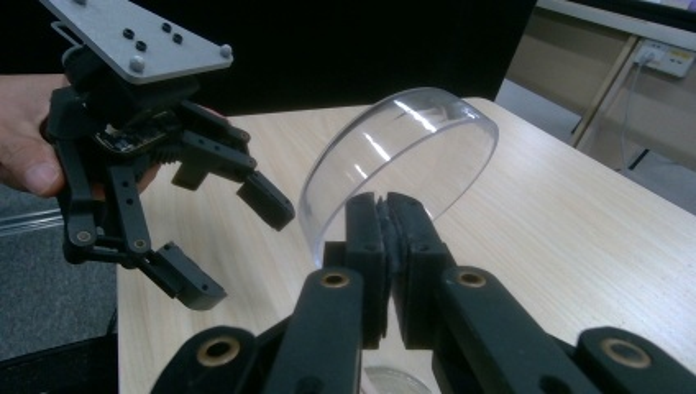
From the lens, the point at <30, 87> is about 172 millimetres away.
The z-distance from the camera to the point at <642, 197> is 446 millimetres.
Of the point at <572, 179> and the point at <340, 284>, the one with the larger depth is the point at <572, 179>.
